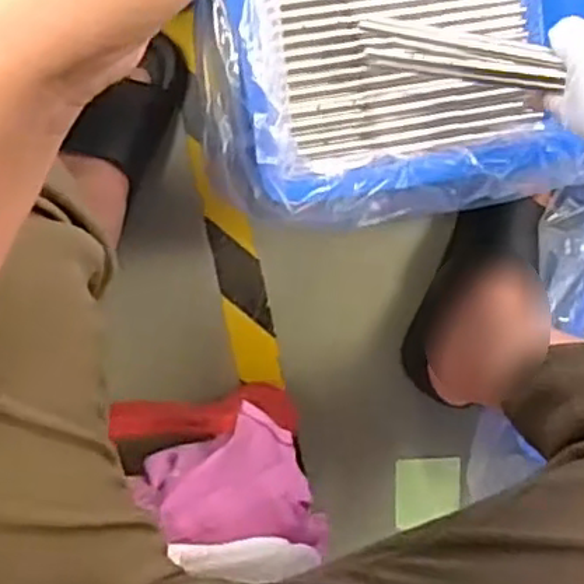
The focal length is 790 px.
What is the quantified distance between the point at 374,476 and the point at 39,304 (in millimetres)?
527

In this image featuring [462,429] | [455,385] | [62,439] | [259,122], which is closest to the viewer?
[62,439]

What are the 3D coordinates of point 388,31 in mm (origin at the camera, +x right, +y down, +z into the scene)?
(71, -192, 561)

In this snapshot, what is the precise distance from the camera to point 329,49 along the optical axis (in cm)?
56.2

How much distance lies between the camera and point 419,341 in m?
0.801

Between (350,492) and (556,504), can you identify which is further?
(350,492)

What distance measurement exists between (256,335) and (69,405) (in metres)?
0.396

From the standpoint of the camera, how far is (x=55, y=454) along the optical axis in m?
0.364

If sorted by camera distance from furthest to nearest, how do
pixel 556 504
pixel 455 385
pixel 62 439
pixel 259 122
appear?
pixel 455 385 → pixel 259 122 → pixel 556 504 → pixel 62 439

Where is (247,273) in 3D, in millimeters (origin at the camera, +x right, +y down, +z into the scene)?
(-43, -19, 766)

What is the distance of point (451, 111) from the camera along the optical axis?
0.584 meters

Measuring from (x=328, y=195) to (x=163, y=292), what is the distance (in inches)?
9.97

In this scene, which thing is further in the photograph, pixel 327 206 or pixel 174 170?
pixel 174 170

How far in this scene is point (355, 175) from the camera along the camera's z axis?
1.796 feet

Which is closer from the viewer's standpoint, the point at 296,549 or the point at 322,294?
the point at 296,549

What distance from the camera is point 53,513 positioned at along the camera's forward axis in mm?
374

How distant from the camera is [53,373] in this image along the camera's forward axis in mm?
366

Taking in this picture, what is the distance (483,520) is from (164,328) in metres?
0.370

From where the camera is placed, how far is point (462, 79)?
1.849ft

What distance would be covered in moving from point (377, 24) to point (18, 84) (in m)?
0.431

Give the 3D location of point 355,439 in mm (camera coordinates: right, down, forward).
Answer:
(62, 140, 809)

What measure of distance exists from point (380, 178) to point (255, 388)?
28.7 centimetres

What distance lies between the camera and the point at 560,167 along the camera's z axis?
1.854ft
